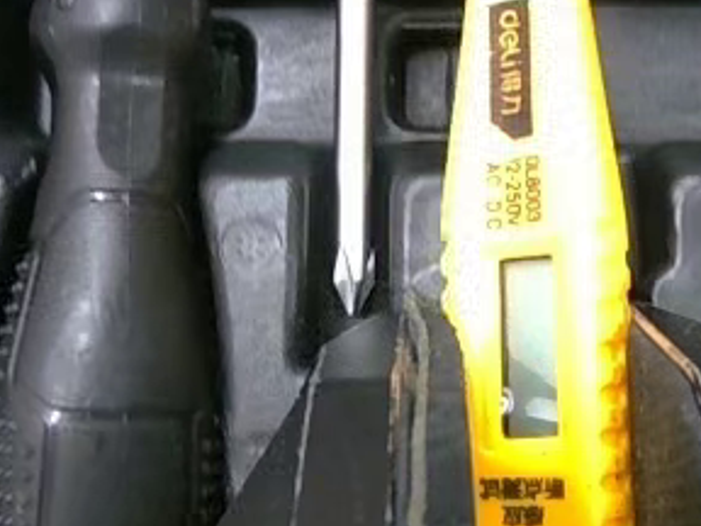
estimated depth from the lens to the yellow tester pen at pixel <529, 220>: 97mm
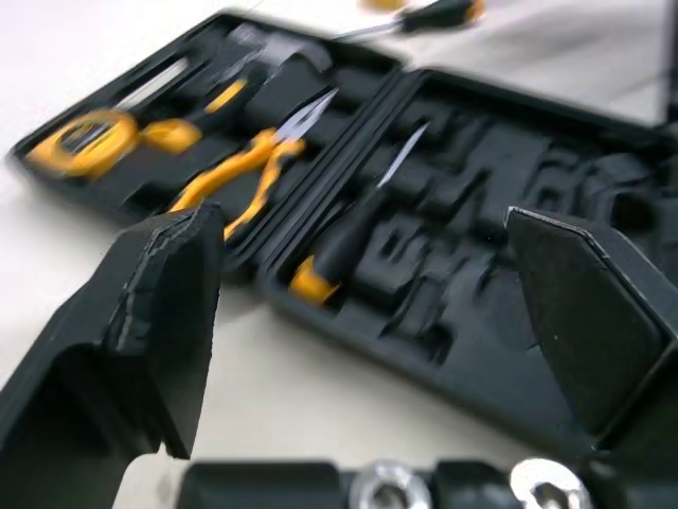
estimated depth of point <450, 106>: 305mm
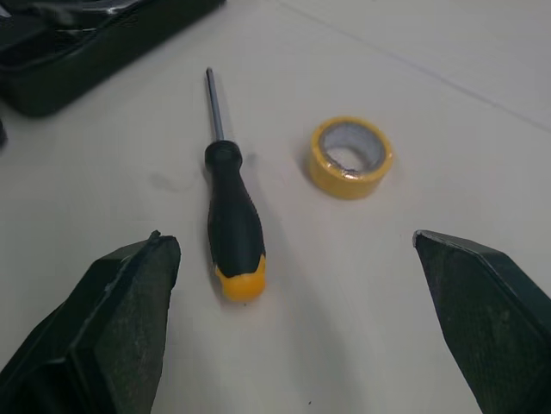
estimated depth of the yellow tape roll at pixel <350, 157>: 197mm
